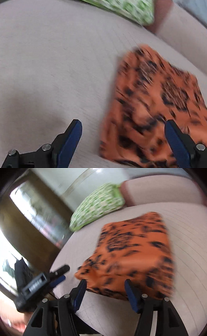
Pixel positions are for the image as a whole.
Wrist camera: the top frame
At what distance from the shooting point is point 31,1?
0.373 metres

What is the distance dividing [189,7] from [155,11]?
249mm

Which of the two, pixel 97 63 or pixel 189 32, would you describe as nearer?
pixel 97 63

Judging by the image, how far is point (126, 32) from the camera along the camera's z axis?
1.436 feet

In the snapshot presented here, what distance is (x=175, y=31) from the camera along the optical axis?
21.49 inches

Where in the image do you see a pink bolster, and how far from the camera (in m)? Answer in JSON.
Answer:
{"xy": [196, 41], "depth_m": 0.528}

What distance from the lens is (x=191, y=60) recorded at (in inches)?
22.94

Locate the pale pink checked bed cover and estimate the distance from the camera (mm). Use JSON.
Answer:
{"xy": [39, 60], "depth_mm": 227}

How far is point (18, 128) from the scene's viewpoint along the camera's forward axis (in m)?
0.145

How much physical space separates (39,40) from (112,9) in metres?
0.339

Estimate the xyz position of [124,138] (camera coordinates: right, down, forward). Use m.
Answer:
(0.026, 0.072, 0.160)

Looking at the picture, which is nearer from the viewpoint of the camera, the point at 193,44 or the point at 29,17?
the point at 29,17

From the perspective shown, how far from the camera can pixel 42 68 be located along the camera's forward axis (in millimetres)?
219

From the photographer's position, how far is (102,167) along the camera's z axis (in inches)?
6.01

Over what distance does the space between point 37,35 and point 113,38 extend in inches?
8.59

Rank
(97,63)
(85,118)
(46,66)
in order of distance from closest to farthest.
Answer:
(85,118) < (46,66) < (97,63)

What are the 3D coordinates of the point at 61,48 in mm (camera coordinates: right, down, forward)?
(-95, -78, 268)

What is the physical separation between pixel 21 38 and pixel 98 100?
0.231m

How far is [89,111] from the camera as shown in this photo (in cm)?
20.2
